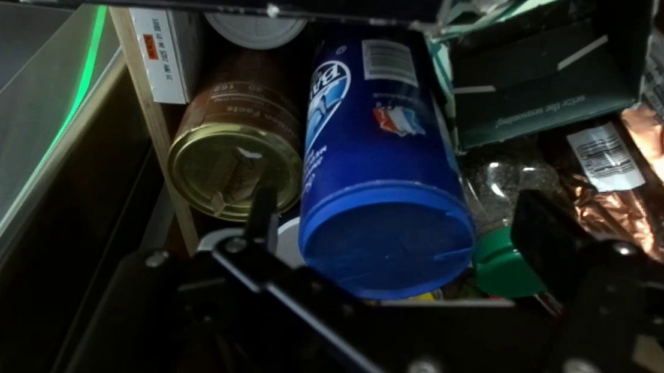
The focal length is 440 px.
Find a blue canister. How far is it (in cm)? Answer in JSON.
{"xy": [388, 230], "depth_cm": 16.8}
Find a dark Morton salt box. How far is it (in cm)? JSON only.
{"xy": [539, 63], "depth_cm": 22.5}
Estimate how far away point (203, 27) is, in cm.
26.6
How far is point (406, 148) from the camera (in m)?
0.176
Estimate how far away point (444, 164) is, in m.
0.180
